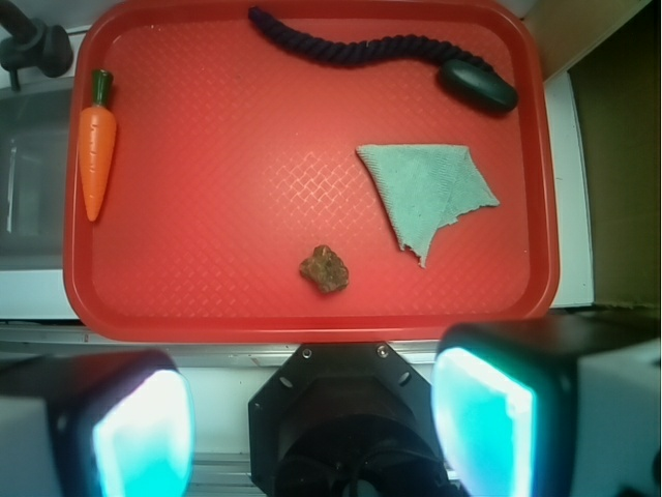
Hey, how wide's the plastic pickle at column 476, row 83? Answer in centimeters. 2.7 centimeters
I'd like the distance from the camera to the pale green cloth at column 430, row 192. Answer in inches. 11.1 inches
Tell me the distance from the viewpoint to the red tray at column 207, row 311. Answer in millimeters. 280 millimeters
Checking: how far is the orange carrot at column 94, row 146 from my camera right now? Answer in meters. 0.269 meters
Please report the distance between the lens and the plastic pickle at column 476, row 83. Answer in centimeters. 27.5 centimeters
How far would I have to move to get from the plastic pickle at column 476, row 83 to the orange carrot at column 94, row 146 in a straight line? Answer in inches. 12.6 inches
